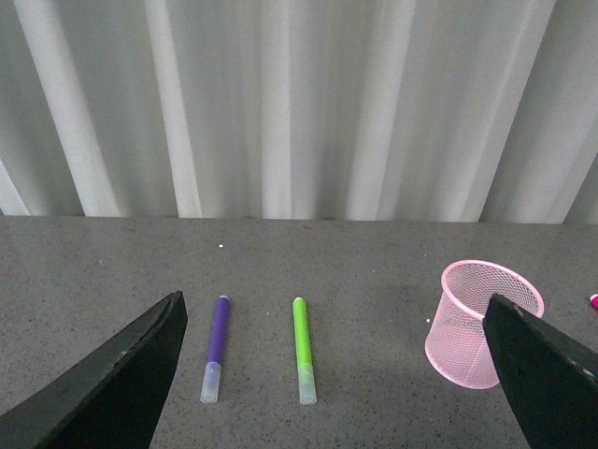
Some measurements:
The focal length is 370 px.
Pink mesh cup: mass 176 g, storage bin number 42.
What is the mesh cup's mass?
176 g
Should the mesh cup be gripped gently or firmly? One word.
Gently
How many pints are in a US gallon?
There are 8 US pints in a US gallon.
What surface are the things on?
They are on a dark grey, speckled surface.
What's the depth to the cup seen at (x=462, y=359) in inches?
Roughly 14.1 inches from the viewpoint.
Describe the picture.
Two marker-like sticks, one purple and one green, lie near a pink mesh cup on a dark surface in front of a pale curtain, with black gripper fingers at the edges.
